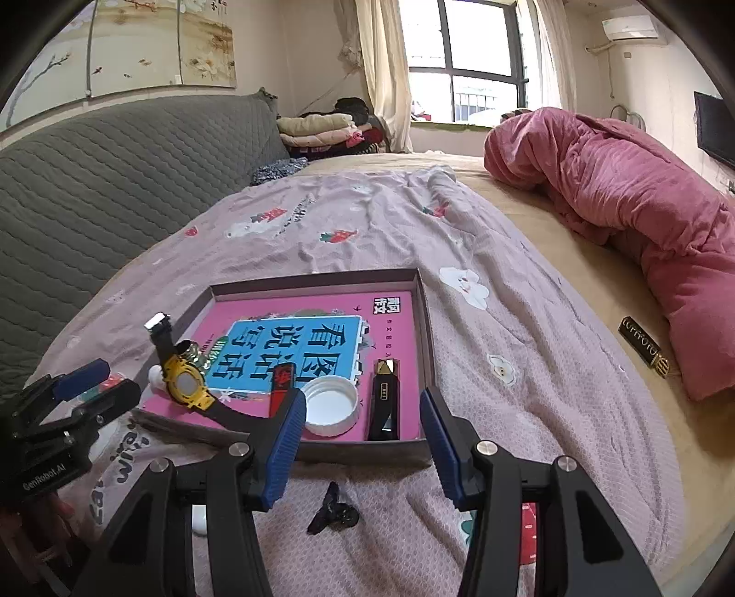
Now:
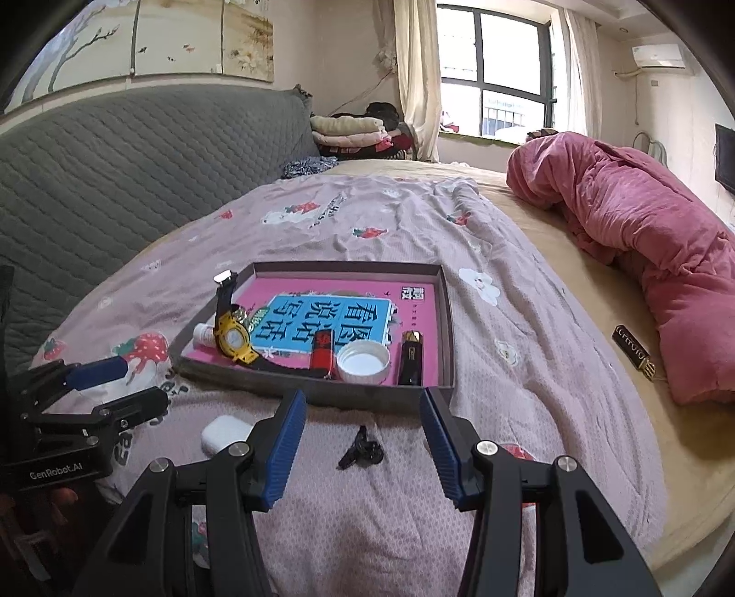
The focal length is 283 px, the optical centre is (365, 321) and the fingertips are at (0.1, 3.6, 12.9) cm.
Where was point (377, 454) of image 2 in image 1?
[351, 517]
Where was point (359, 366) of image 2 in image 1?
[324, 408]
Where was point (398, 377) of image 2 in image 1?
[370, 423]
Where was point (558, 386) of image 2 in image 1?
[566, 406]
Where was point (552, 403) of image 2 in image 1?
[559, 428]
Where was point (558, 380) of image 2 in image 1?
[564, 398]
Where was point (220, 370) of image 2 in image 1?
[174, 423]
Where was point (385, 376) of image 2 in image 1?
[355, 420]
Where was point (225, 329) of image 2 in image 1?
[174, 375]
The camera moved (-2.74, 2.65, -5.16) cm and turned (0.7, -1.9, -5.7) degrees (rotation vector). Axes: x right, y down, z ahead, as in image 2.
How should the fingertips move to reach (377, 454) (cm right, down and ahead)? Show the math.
In image 1: (351, 517)
Lens distortion: too large to triangulate
Estimated depth ≈ 20.9 cm
Right of the camera ≈ 1.0 cm
Down from the camera ≈ 10.7 cm
From the fingertips = (right, down, depth) − fingertips = (1.0, 10.7, 20.9) − (0.1, 3.6, 12.9) = (0.9, 7.1, 8.0) cm
Between the fingers? no
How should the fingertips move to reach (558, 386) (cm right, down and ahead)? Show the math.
In image 1: (566, 406)
Lens distortion: too large to triangulate
Estimated depth ≈ 24.0 cm
Right of the camera ≈ 20.3 cm
Down from the camera ≈ 6.9 cm
From the fingertips = (right, down, depth) − fingertips = (20.3, 6.9, 24.0) − (0.1, 3.6, 12.9) = (20.2, 3.3, 11.1) cm
Between the fingers? no
